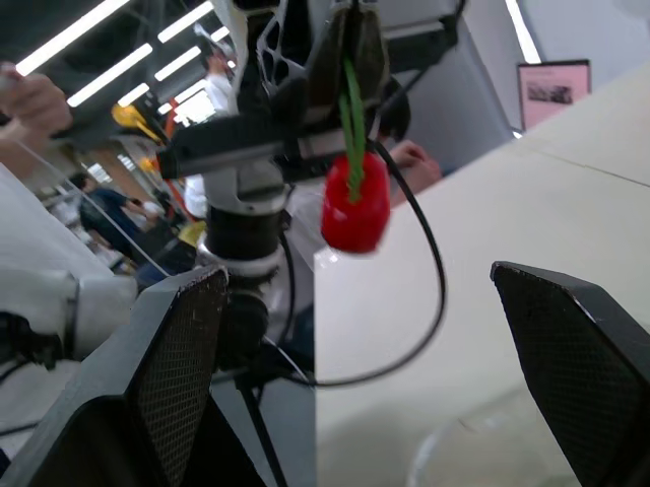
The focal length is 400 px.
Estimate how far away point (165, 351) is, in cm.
6.6
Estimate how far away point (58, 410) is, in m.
0.054
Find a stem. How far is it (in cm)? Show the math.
Location: (358, 114)
Edges: (345, 55), (360, 190)
Size in the image = sqrt((360 - 345)^2 + (190 - 55)^2) = 136 px
Actual size: about 3.3 cm
Distance = focal length * actual size / size in the image = 400 * 3.3 / 136 = 9.7 cm
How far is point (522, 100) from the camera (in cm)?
106.9
